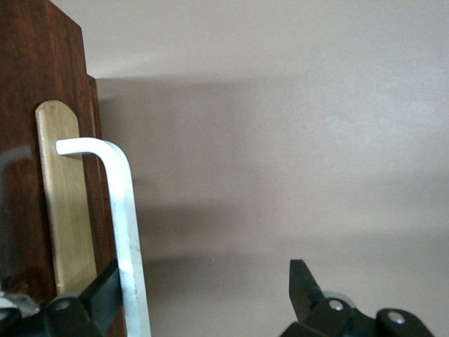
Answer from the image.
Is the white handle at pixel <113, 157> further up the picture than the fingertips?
yes
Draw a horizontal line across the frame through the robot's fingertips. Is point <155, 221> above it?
yes
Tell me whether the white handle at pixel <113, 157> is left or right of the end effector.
left
